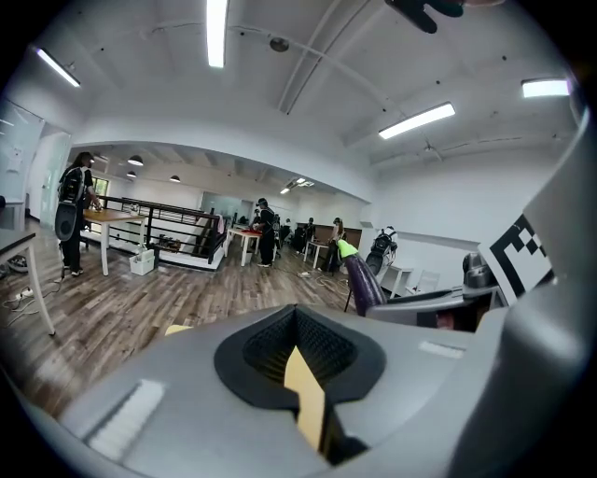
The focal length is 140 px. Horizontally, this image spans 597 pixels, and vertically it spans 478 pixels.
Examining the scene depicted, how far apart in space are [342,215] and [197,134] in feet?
18.000

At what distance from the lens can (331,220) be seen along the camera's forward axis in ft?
19.410

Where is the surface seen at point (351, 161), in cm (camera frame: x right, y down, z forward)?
(147.7, -200.5, 332.2)

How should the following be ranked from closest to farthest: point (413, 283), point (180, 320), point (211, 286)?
point (180, 320) < point (211, 286) < point (413, 283)

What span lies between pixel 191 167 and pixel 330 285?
632.5 cm

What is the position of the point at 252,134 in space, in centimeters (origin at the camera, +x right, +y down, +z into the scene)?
(-86.6, -205.6, 241.5)

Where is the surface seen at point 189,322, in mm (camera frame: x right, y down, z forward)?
(-1045, 853, 1073)

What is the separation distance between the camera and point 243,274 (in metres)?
2.650

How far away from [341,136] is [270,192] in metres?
3.487

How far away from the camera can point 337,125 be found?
9.002 ft

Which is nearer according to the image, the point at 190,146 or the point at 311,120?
the point at 190,146

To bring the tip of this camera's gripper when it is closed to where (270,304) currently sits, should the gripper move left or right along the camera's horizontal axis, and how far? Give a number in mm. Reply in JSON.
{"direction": "left", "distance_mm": 363}

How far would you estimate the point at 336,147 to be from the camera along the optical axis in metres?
3.117

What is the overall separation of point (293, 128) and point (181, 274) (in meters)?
3.635

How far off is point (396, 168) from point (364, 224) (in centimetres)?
185.4

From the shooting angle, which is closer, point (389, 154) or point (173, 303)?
point (173, 303)

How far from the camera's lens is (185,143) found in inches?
77.52

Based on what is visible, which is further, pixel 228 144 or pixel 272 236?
pixel 272 236

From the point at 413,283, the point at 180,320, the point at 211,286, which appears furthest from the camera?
the point at 413,283

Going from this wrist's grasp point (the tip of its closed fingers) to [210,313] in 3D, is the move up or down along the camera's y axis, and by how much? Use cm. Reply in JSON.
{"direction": "down", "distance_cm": 80.2}

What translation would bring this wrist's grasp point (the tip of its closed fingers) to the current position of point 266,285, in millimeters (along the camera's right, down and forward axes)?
(-536, 830, 2347)

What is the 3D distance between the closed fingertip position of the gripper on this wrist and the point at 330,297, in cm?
272.7

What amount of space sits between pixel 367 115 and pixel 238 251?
4.944 m

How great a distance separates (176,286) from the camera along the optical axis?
1571 mm

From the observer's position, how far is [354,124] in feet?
8.373

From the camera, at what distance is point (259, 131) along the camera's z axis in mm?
2455

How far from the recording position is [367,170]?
3547mm
